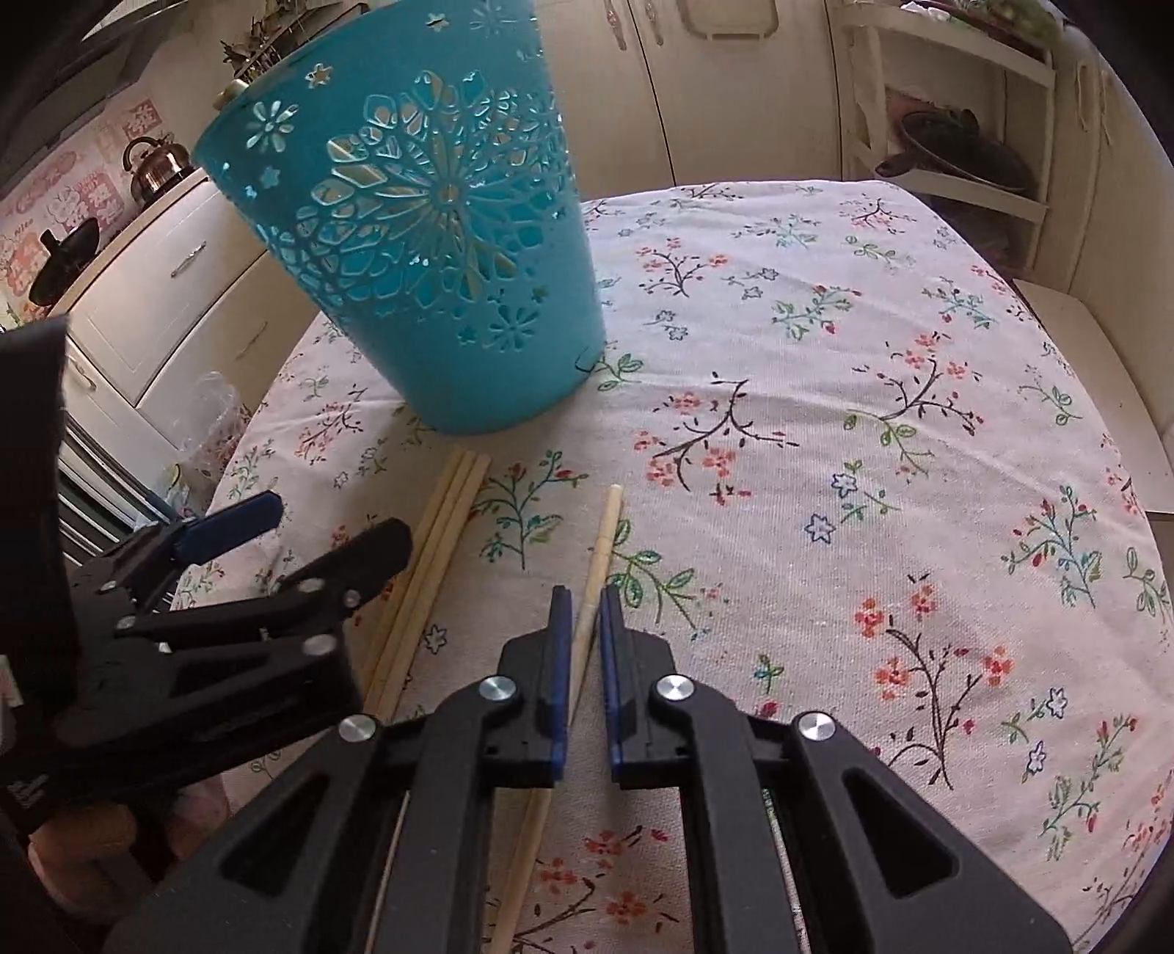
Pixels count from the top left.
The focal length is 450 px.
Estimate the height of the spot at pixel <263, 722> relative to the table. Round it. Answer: ~0.06 m.
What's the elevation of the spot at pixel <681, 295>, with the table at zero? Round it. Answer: ~0.00 m.
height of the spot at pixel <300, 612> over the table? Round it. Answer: ~0.06 m.
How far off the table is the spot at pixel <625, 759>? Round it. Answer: ~0.05 m.
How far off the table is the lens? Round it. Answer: ~0.12 m.
